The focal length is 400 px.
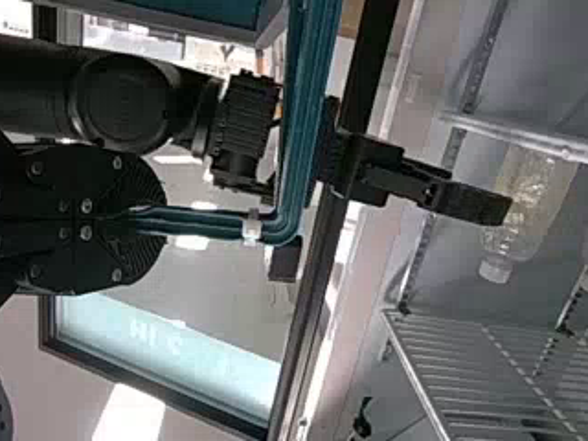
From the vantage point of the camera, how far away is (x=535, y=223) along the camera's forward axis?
392 mm

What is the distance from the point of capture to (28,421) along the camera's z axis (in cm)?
140.7

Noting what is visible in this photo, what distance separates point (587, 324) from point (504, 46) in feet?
1.50

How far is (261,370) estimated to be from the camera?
734 millimetres

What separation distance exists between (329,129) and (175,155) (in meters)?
0.38

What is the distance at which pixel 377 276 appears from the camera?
22.81 inches

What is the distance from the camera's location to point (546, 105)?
0.52 m

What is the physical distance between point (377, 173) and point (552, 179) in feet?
0.61

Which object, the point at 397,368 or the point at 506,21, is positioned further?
the point at 397,368

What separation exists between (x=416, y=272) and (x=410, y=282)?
0.053 ft

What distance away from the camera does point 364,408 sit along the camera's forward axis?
0.67m

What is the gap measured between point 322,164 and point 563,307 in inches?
20.75

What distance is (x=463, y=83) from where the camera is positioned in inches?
19.87

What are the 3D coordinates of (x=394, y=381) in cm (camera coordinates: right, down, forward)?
(16.4, 26.4, 65.3)

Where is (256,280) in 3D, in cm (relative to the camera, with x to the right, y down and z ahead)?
(-6.4, 10.2, 68.0)

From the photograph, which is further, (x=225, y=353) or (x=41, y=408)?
(x=41, y=408)

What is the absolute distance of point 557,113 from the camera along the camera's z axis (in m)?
0.53

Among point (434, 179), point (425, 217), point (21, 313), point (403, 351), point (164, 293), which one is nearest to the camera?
point (434, 179)

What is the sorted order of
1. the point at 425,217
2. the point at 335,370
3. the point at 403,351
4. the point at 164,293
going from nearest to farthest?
the point at 403,351, the point at 425,217, the point at 335,370, the point at 164,293

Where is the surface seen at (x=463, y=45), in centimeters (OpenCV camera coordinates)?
(20.9, -21.6, 48.7)

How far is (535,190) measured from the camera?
39.1 centimetres

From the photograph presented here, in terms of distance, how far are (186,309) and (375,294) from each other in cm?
35.6

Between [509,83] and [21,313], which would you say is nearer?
[509,83]
